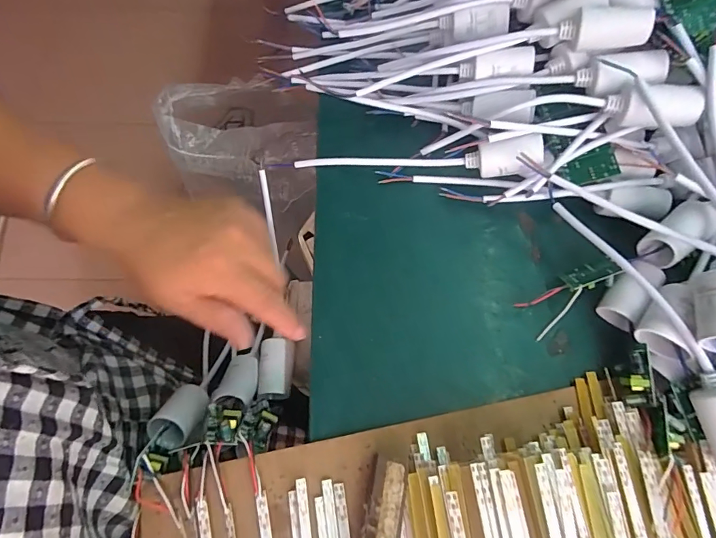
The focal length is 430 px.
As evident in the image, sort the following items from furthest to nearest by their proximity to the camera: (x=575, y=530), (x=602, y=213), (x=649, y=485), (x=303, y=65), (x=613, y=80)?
(x=303, y=65)
(x=602, y=213)
(x=613, y=80)
(x=649, y=485)
(x=575, y=530)

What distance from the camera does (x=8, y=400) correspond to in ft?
0.572

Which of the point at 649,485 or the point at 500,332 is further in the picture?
the point at 500,332

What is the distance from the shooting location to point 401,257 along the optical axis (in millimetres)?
321

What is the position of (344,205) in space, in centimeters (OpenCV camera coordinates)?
(-1.1, -4.9, 33.4)

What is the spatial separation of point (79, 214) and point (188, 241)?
72 millimetres

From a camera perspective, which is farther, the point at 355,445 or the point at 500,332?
the point at 500,332

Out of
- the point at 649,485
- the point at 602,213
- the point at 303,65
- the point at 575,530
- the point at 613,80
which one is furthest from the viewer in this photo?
the point at 303,65

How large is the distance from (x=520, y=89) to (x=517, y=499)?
0.276 metres

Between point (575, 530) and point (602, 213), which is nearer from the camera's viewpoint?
point (575, 530)

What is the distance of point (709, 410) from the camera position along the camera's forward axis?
0.244 meters

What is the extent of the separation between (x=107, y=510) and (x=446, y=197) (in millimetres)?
300

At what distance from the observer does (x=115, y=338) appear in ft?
1.205

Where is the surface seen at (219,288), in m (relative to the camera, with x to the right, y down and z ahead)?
(-0.086, 0.012, 0.265)

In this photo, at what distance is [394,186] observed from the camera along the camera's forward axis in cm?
34.1

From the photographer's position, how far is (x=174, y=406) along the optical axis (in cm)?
30.8

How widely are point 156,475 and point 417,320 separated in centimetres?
18.9

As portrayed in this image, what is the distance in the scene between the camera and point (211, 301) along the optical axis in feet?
0.878

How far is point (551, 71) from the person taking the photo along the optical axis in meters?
0.319

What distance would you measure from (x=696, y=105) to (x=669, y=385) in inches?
6.88

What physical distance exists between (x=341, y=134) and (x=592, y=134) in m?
0.198

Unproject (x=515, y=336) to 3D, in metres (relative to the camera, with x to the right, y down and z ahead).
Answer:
(0.110, 0.048, 0.303)

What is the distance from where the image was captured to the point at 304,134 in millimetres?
468
